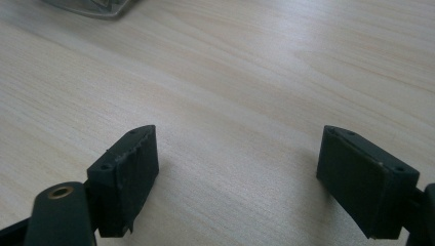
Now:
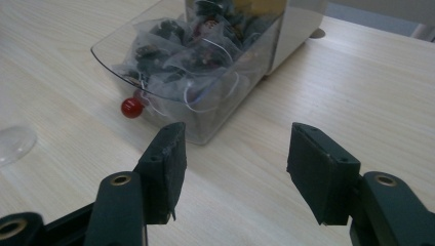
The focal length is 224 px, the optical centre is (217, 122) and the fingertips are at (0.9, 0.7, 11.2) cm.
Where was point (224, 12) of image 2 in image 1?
out of view
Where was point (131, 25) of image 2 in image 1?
out of view
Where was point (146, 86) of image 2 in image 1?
out of view
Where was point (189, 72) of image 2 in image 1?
out of view
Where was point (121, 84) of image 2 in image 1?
out of view
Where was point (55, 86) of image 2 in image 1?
out of view
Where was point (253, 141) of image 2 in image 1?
[182, 11]
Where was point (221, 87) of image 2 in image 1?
out of view
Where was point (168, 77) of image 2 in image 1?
out of view
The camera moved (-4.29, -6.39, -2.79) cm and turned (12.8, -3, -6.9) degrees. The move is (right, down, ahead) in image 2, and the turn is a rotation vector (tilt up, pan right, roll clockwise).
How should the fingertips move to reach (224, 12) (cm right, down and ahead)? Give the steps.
In image 1: out of view, so can't triangulate
Depth ≈ 23.9 cm
Right of the camera = (x - centre x) × depth / focal length = (224 - 217) × 23.9 / 224 = 0.7 cm
Down from the camera = (y - centre y) × depth / focal length = (12 - 122) × 23.9 / 224 = -11.7 cm
From the fingertips = (right, down, depth) - fingertips = (0.7, -11.7, 23.9) - (0.9, 0.7, 11.2) = (-0.2, -12.4, 12.7) cm
If I closed now, would that point be between the fingertips? no
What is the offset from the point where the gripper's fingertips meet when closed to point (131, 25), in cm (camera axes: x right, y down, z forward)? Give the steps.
In image 1: out of view, so can't triangulate
Depth ≈ 21.4 cm
Right of the camera = (x - centre x) × depth / focal length = (131 - 217) × 21.4 / 224 = -8.2 cm
Down from the camera = (y - centre y) × depth / focal length = (25 - 122) × 21.4 / 224 = -9.3 cm
From the fingertips = (right, down, depth) - fingertips = (-8.2, -9.3, 21.4) - (0.9, 0.7, 11.2) = (-9.1, -10.0, 10.2) cm
If I closed now, would that point be between the fingertips? no
